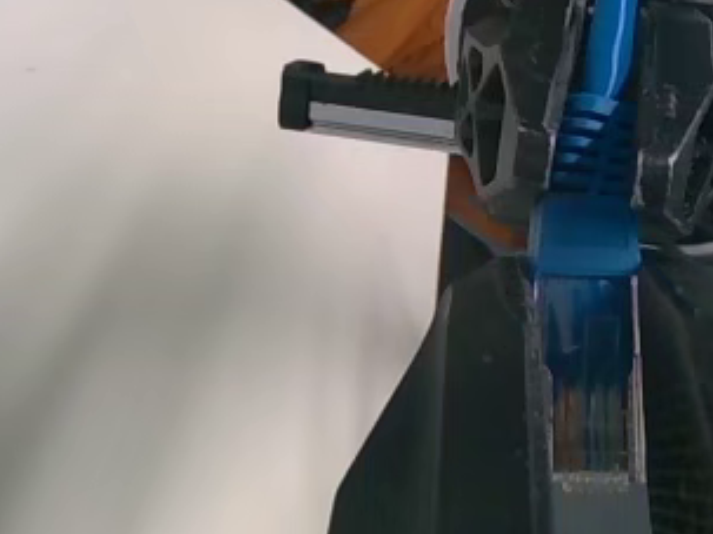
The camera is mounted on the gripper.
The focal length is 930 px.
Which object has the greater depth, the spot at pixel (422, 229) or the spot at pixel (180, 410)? the spot at pixel (422, 229)
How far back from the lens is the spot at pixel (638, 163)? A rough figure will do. 10 cm
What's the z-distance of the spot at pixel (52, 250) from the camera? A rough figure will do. 32 cm
